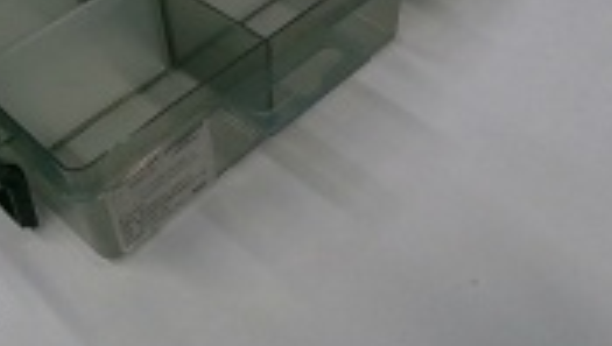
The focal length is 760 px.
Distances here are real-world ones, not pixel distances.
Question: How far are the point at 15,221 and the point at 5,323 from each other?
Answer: 2.7 cm

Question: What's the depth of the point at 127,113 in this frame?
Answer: 23.9 cm

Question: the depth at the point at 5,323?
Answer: 19.8 cm

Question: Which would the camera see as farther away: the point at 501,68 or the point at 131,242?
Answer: the point at 501,68

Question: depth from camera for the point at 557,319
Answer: 19.7 cm

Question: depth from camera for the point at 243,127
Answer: 21.4 cm

